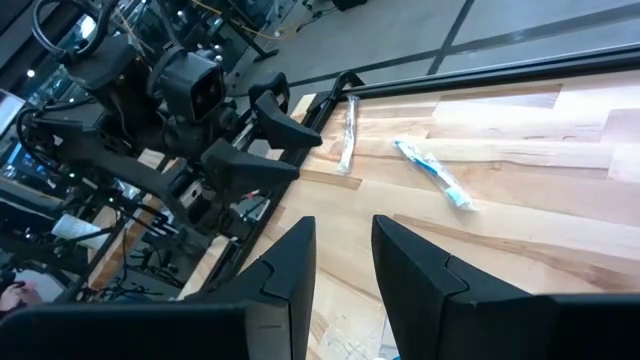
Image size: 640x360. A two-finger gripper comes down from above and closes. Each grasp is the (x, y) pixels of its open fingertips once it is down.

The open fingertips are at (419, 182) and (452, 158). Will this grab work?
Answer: Yes

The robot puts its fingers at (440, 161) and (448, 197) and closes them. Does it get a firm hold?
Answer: No

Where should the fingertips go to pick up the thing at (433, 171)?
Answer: [[427, 181], [449, 162]]

